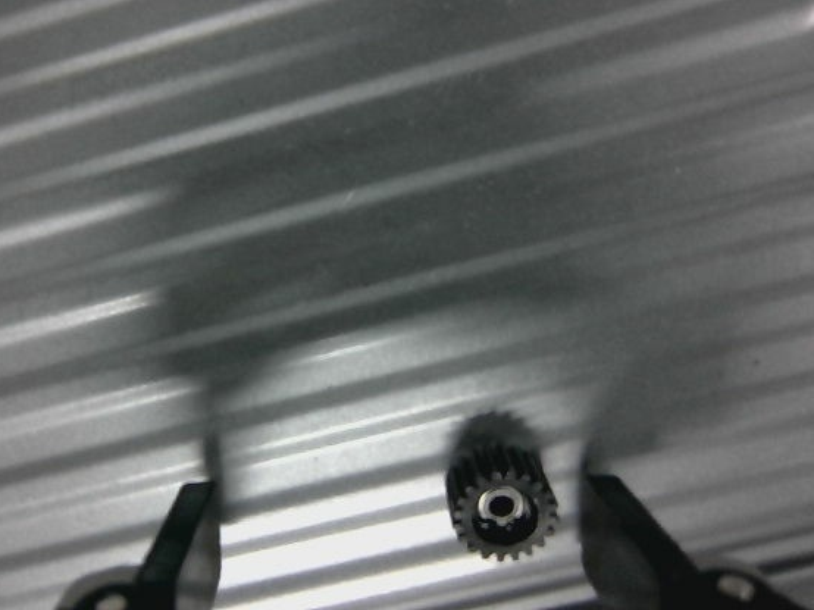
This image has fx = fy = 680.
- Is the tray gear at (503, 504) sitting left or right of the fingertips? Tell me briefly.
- The tray gear at (503, 504) is positioned to the gripper's right.
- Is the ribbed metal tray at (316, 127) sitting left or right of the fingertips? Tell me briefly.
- The ribbed metal tray at (316, 127) is positioned to the gripper's left.
